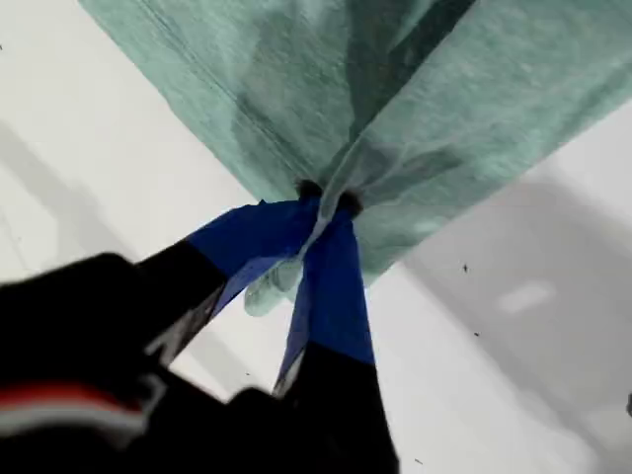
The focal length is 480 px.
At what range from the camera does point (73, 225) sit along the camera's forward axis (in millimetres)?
266

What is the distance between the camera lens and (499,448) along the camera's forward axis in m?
0.195

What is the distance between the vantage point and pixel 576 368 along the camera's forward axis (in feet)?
0.518

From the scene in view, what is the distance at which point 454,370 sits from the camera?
185 mm

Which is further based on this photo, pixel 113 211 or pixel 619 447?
pixel 113 211

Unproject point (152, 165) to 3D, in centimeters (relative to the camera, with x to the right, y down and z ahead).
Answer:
(-6.9, -3.1, 20.8)

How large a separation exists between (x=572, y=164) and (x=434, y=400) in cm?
11.4

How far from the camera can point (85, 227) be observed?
26.1 centimetres

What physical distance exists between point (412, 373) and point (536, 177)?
10.0cm

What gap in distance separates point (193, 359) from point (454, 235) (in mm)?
185

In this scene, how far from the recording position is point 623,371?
15.0cm

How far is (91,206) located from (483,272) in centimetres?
19.2

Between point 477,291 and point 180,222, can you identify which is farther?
point 180,222

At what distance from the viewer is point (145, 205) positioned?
0.738ft

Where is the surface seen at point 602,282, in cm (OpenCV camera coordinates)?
(8.2, 1.3, 13.9)

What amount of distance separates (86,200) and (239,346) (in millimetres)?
107

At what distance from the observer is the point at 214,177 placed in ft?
0.635

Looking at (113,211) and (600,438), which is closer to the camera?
(600,438)

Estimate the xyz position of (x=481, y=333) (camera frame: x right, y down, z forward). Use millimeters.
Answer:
(58, 33, 169)

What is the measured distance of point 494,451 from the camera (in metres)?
0.198

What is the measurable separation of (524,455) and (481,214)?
0.107 metres
